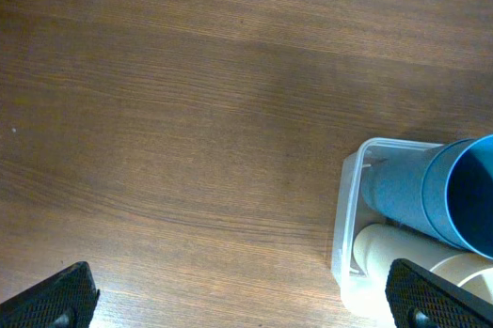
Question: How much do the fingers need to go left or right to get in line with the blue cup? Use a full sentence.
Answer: Compared with the fingertips, the blue cup sits off to the side by 20.5 centimeters right.

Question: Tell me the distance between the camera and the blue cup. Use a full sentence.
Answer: The distance from the camera to the blue cup is 28.6 centimeters.

